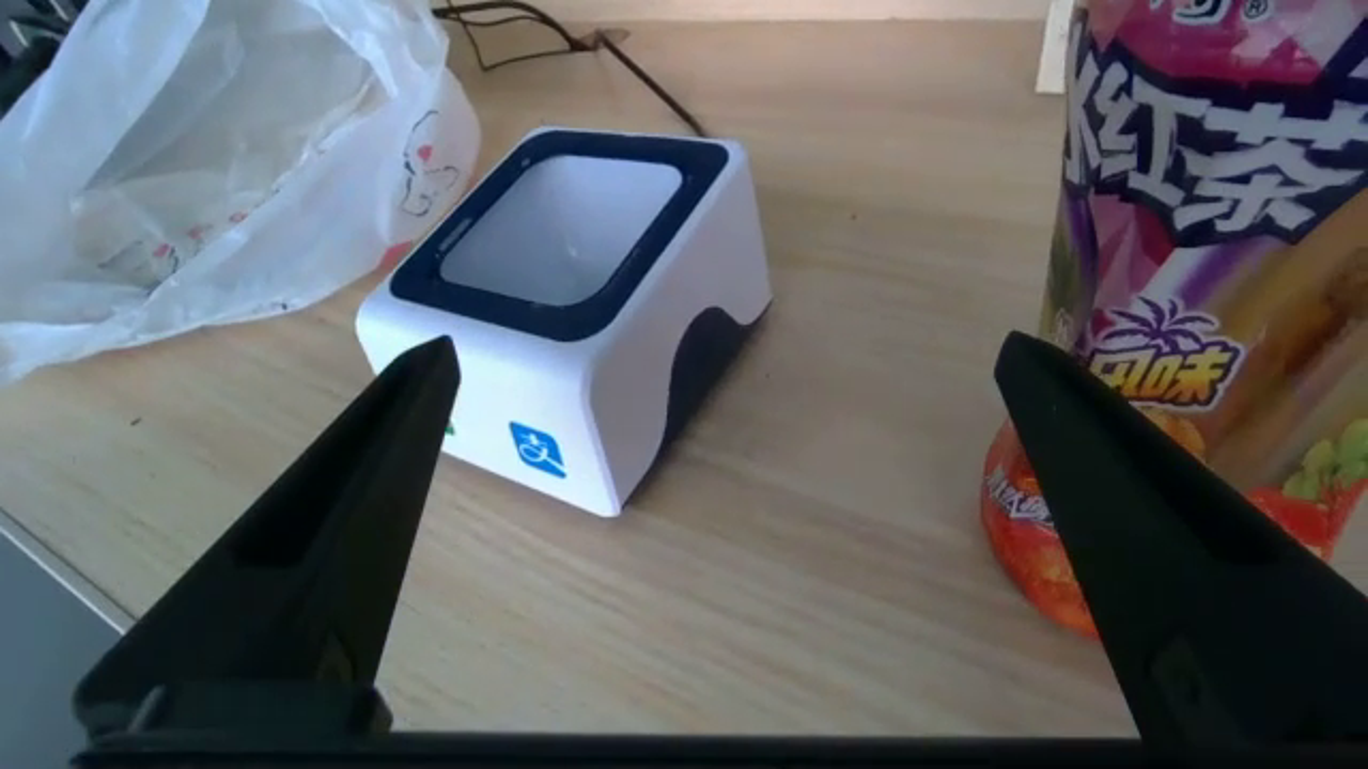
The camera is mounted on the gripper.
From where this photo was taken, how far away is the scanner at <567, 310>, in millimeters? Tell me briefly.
The scanner at <567, 310> sits about 189 mm away.
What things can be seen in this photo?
A white and black box-shaped device, a plastic bag, a colorful drink bottle, a cable, a wooden surface and black gripper fingers.
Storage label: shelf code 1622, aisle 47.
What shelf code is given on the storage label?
The shelf code is 1622.
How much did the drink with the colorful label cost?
Can't tell from the photo.
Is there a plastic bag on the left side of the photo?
Yes, a whitish plastic bag is on the left.
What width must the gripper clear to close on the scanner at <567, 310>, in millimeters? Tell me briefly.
About 105 mm, judging by the image.
